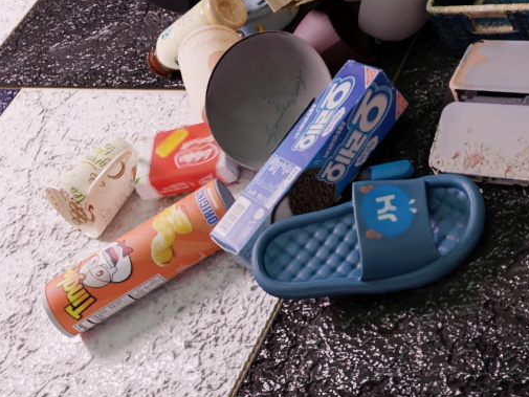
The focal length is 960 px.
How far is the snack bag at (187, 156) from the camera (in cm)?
106.3
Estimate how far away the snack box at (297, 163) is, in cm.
92.9
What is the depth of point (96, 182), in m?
1.036
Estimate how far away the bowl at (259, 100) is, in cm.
102.4
